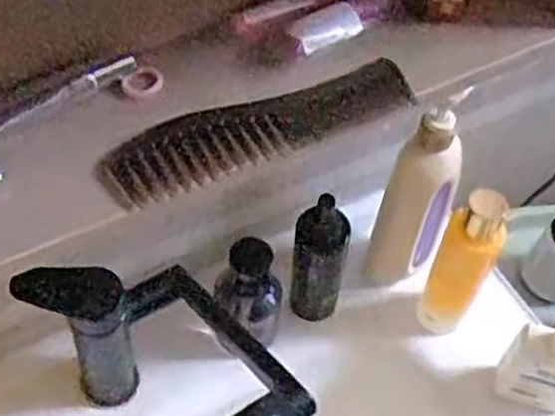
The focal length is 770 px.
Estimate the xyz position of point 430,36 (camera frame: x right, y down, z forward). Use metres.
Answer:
(0.106, -0.119, 0.530)

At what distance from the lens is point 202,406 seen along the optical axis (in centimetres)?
73.0

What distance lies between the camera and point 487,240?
652mm

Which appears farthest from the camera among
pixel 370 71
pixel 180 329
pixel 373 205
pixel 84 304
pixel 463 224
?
pixel 373 205

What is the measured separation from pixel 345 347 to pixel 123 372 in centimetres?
21.0

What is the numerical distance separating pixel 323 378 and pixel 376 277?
0.122 m

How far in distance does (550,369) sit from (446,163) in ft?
0.657

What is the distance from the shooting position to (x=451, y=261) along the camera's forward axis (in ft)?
2.161

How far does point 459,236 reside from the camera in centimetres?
64.9

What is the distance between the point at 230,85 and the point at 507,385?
412mm

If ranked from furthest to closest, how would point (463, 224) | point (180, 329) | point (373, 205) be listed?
point (373, 205) > point (180, 329) > point (463, 224)

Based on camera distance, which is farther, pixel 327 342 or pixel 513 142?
pixel 513 142

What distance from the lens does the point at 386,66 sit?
0.484 metres

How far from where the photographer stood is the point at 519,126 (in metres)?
0.922

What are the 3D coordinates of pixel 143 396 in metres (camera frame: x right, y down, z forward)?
(-0.126, 0.178, 0.724)

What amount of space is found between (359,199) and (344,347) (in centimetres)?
16.1

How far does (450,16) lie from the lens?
51.4cm

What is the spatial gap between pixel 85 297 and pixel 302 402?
183 millimetres

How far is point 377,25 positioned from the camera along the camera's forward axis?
52.2 cm

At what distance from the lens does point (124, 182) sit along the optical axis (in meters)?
0.431

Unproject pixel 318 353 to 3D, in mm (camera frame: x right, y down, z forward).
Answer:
(39, 141, 739)

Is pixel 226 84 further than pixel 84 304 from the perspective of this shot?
No

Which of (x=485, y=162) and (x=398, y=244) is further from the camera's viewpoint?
(x=485, y=162)
